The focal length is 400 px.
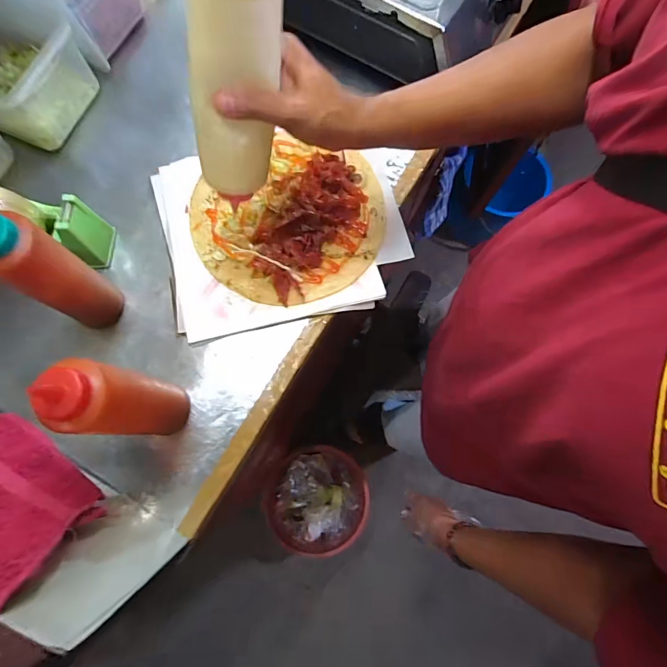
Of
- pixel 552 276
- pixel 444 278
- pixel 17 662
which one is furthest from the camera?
pixel 444 278

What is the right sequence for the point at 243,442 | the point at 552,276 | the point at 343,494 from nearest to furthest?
the point at 552,276, the point at 243,442, the point at 343,494

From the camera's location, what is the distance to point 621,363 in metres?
0.206

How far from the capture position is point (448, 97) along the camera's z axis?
1.254 feet

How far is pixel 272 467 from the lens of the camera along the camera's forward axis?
1239mm

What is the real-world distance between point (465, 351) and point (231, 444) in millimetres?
286

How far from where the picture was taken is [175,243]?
1.762ft

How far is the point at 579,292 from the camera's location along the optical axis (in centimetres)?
25.2

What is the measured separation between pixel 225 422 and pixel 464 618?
162.4 centimetres

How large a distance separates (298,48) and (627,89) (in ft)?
0.872

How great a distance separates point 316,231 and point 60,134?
388 millimetres

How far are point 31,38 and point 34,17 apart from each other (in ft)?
0.139

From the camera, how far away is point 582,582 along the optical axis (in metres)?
0.370

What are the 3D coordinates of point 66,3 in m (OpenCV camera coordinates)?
(-0.337, -0.416, 0.502)

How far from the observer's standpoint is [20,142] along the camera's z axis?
553 millimetres

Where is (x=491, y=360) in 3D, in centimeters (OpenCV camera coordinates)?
(13.8, 2.3, 34.9)

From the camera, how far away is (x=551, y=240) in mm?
290

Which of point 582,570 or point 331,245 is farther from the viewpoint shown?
point 331,245

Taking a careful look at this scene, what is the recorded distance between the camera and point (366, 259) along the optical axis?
0.523 m

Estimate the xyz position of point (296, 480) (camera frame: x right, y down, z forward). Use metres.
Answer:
(-0.115, 0.453, 1.228)

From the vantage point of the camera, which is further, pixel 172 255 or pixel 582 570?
pixel 172 255

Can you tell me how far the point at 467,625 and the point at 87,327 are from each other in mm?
1764

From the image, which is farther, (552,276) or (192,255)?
(192,255)
